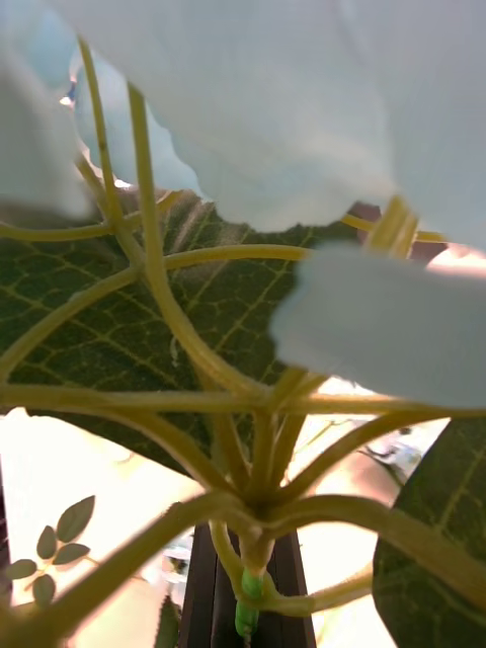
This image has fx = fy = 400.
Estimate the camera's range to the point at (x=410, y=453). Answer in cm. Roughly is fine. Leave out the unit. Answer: 48
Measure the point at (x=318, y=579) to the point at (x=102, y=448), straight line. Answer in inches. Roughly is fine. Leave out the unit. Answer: 17
